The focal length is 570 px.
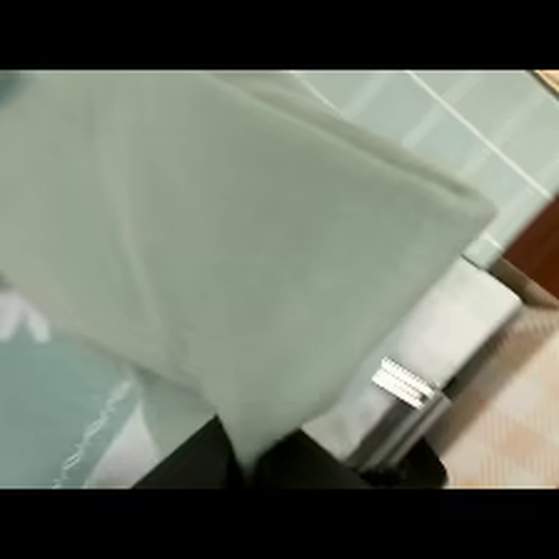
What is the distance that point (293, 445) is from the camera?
0.516 ft

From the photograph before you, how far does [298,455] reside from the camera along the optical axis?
0.150m

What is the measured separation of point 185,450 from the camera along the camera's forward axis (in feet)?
0.500
